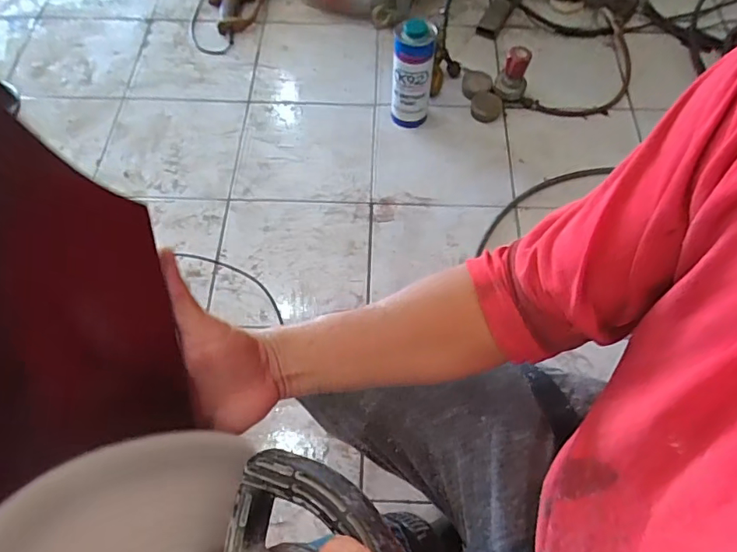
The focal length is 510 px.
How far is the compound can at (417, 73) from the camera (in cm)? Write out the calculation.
Opposite edges: (416, 17), (410, 128)
Physical size: about 23.7 cm
Apparent size = sqrt((416 - 410)^2 + (128 - 17)^2) = 111 px
Distance from the camera = focal length * physical size / apparent size = 510 * 23.7 / 111 = 108.9 cm
